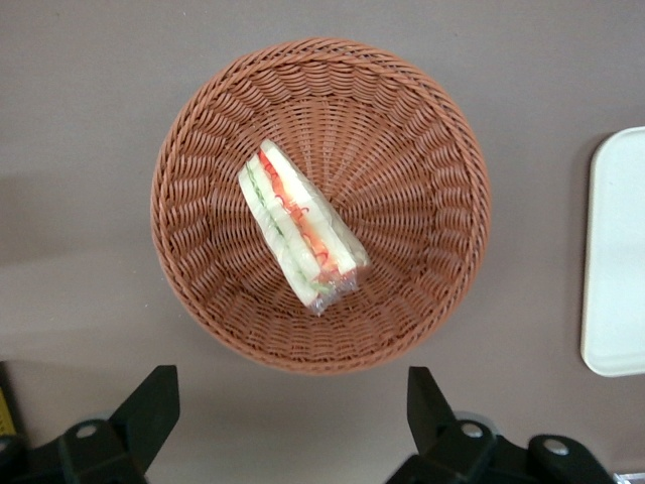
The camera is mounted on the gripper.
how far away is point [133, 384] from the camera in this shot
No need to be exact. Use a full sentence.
In this image, the depth of point [133, 384] is roughly 439 millimetres.
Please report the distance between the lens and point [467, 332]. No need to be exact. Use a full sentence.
Point [467, 332] lies at roughly 427 millimetres from the camera.
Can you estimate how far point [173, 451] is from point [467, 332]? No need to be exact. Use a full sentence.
The real-world distance between point [467, 332] and point [173, 451] is approximately 370 millimetres.
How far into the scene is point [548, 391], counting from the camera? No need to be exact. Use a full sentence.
Looking through the camera, point [548, 391] is about 448 millimetres away.
